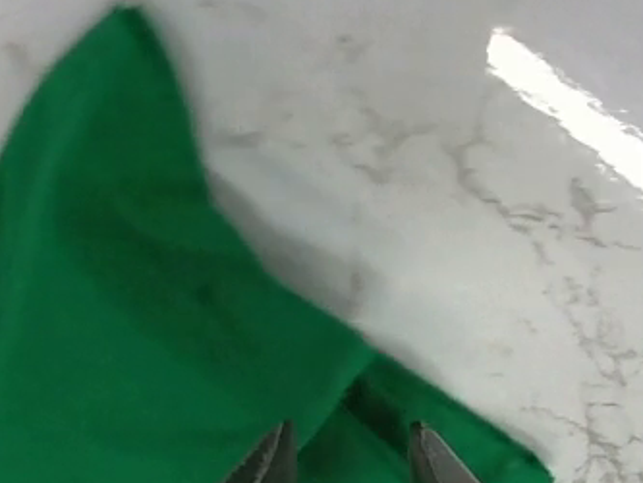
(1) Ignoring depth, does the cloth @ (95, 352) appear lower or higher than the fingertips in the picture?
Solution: higher
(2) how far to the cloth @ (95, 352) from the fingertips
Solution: 79mm
